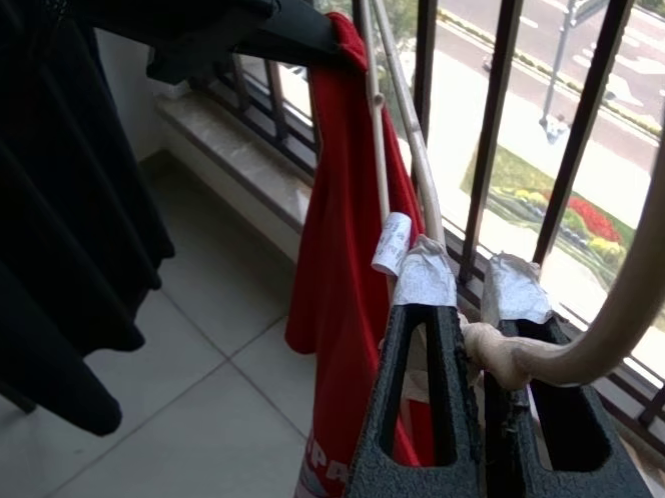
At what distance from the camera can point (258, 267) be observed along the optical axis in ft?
5.34

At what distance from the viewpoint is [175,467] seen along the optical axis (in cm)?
134.2

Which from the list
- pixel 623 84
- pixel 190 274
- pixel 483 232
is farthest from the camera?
pixel 190 274

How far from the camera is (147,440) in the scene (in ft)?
4.54

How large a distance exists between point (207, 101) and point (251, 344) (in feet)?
1.93

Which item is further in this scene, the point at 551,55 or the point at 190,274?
the point at 190,274

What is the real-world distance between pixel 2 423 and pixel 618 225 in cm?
129.2

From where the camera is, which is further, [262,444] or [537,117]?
[262,444]

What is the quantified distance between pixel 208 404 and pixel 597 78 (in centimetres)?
103.7

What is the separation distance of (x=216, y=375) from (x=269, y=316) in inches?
7.13

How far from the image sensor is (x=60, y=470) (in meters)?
1.36

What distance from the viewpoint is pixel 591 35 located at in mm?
735

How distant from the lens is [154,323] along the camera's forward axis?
5.119 ft

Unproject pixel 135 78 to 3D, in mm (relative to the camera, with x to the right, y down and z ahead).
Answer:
(-435, -382, 1579)

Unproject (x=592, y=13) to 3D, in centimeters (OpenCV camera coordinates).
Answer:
(29.3, -26.4, 71.9)

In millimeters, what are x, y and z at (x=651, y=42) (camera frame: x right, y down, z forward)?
(342, -222, 675)

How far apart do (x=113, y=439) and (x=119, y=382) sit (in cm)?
13.1

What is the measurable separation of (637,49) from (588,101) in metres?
0.09

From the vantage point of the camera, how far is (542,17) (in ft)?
2.55

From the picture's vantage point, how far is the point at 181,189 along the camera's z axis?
5.912 ft

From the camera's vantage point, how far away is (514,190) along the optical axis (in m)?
1.00

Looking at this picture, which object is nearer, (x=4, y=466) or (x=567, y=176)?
(x=567, y=176)

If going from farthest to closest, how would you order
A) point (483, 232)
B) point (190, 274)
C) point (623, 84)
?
point (190, 274) → point (483, 232) → point (623, 84)
